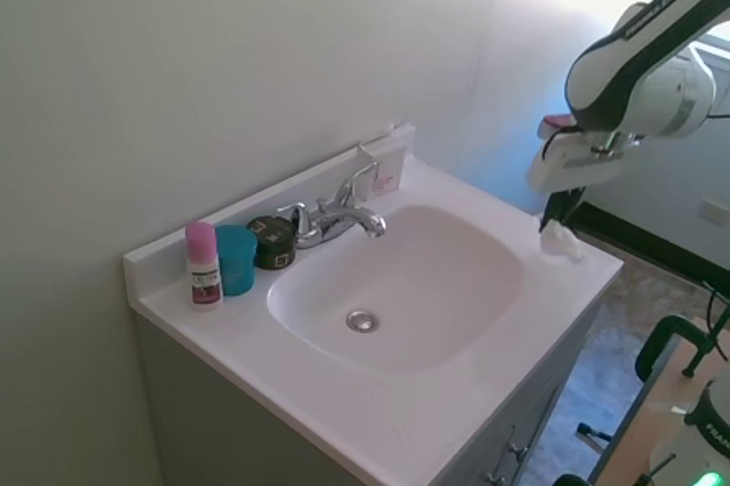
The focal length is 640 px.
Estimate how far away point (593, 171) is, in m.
0.936
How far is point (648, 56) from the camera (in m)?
0.669
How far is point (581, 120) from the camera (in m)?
0.757
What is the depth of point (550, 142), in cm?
85.3
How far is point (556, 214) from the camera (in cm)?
97.6
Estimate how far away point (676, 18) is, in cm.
64.0
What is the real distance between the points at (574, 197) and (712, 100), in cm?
24.9
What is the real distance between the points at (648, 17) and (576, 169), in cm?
26.2
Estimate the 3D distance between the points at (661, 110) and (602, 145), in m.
0.135
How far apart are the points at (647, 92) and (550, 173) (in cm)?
17.8
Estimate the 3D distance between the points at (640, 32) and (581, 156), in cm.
23.4
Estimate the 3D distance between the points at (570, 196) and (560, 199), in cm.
1.6
